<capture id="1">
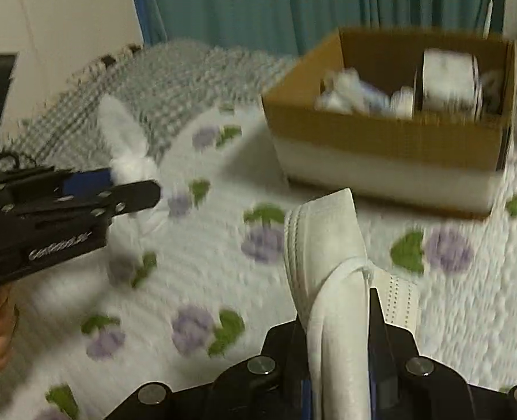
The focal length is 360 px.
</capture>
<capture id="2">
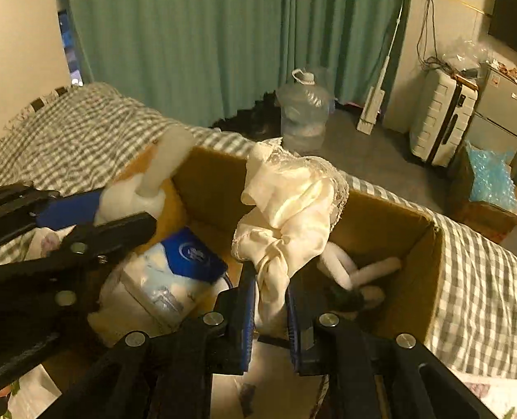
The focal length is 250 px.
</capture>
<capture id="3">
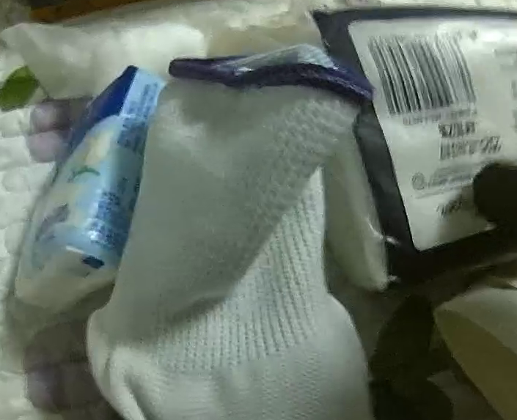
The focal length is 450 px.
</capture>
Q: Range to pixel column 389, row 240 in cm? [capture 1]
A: Measured from the camera, pixel column 389, row 240 is 29.4 cm away.
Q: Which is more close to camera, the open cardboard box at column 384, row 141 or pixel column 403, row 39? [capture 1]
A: When the open cardboard box at column 384, row 141 and pixel column 403, row 39 are compared by distance to the camera, the closer is the open cardboard box at column 384, row 141.
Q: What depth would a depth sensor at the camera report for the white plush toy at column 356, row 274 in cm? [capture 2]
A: The camera sees the white plush toy at column 356, row 274 at a depth of 16.1 cm.
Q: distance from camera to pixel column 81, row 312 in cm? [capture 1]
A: The camera is separated from pixel column 81, row 312 by 33.7 cm.
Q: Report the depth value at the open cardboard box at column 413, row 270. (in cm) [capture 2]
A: Measured from the camera, the open cardboard box at column 413, row 270 is 13.0 cm away.
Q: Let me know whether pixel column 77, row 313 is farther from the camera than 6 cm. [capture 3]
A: yes
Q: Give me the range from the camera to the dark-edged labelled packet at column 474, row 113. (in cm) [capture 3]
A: The z-distance from the camera to the dark-edged labelled packet at column 474, row 113 is 12.0 cm.
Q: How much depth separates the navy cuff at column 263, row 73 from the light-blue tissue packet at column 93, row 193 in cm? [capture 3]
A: The light-blue tissue packet at column 93, row 193 is more remote from the camera than the navy cuff at column 263, row 73 by 2.4 cm.
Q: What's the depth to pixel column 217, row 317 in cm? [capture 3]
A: From the lens, pixel column 217, row 317 is about 9.6 cm away.
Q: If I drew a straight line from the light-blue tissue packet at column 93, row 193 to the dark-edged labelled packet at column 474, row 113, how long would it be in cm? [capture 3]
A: The straight-line distance between the light-blue tissue packet at column 93, row 193 and the dark-edged labelled packet at column 474, row 113 is 10.9 cm.
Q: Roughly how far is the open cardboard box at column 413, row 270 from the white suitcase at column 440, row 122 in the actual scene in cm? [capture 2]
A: The segment joining the open cardboard box at column 413, row 270 and the white suitcase at column 440, row 122 has a length of 146.6 cm.
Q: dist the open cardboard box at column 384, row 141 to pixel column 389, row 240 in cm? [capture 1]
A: A string stretched from the open cardboard box at column 384, row 141 to pixel column 389, row 240 would measure 8.8 cm.
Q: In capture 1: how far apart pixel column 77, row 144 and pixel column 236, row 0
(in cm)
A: The actual distance between pixel column 77, row 144 and pixel column 236, row 0 is close to 92.6 cm.
